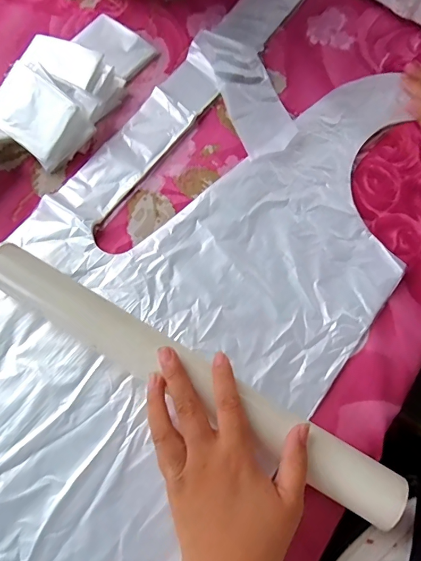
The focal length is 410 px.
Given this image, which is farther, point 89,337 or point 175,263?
point 175,263

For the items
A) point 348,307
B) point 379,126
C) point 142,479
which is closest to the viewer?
point 142,479

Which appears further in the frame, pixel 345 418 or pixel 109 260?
pixel 109 260

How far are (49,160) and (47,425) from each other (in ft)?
0.793

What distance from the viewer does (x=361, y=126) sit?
43.4cm

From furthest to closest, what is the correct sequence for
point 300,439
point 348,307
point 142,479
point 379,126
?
point 379,126 → point 348,307 → point 142,479 → point 300,439

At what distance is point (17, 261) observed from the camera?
0.340m

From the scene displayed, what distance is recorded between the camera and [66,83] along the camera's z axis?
0.403 metres

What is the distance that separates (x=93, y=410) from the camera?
1.085 ft

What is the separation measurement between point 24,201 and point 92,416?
8.41 inches

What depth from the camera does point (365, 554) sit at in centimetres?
30.8

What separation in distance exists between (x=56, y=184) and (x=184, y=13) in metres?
0.264

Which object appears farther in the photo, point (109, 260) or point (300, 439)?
point (109, 260)

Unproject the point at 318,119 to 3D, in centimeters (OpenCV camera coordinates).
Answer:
(11.4, -17.0, 43.1)

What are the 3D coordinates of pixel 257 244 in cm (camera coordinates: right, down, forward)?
(4.4, -3.4, 38.7)

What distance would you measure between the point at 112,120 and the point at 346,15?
0.308 m

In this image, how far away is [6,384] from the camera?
334 millimetres

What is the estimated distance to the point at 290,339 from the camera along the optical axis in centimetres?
35.6

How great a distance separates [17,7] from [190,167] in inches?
11.51

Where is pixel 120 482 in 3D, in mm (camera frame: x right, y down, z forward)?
(-69, 154, 313)

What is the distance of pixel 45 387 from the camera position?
1.103 ft

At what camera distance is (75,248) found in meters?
0.377

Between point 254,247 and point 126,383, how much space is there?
16.7 cm
